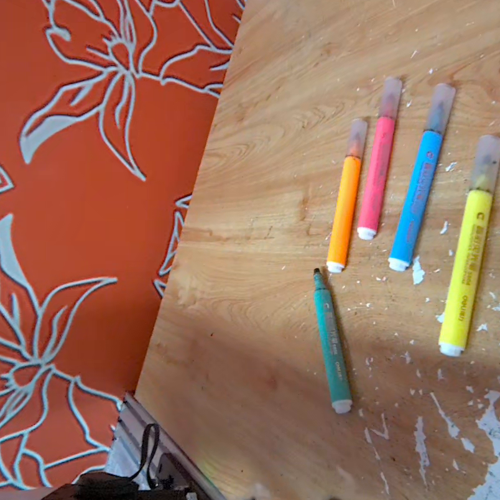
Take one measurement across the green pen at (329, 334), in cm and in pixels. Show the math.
Physical span ≈ 12.1 cm
Opposite edges: (318, 269), (344, 413)
Span in pixels = sqrt((344 - 318)^2 + (413 - 269)^2) = 146 px
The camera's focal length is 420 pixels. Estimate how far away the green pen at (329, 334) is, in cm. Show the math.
Distance from the camera = focal length * physical span / span in pixels = 420 * 12.1 / 146 = 34.8 cm
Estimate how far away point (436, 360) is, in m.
0.273
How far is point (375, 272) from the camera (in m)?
0.334
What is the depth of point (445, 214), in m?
0.297
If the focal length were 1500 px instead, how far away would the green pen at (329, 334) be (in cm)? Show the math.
Distance from the camera = focal length * physical span / span in pixels = 1500 * 12.1 / 146 = 124.3 cm
